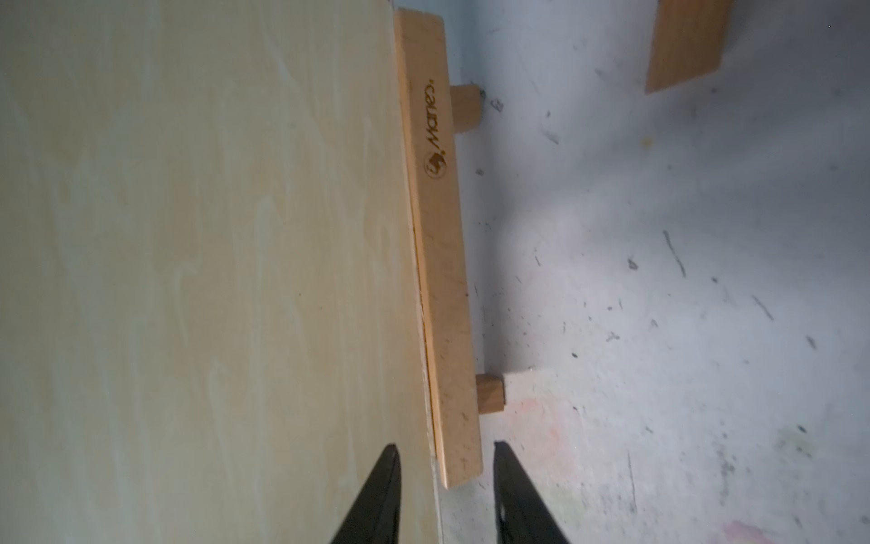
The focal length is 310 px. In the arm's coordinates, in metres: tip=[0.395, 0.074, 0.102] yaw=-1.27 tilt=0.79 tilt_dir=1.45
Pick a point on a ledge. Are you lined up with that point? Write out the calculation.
Ledge: at (442, 282)
Going straight down, the gripper lands at: (557, 365)
Gap right in the image ≈ -0.033 m
Gap up in the image ≈ 0.043 m
Image right, in the arm's axes = (cos(yaw), sin(yaw)) = (cos(-1.27), sin(-1.27)) = (0.296, -0.955)
Image up, in the arm's axes = (-sin(yaw), cos(yaw)) = (0.955, 0.296)
Move = gap right * image right + gap up * image up = -0.033 * (0.296, -0.955) + 0.043 * (0.955, 0.296) = (0.031, 0.044) m
Goal = tip + move = (0.395, 0.074) + (0.031, 0.044) = (0.426, 0.118) m
Distance to move = sqrt(0.031^2 + 0.044^2) = 0.054 m
Lined up (within 0.02 m)? 0.054 >= 0.02, so no
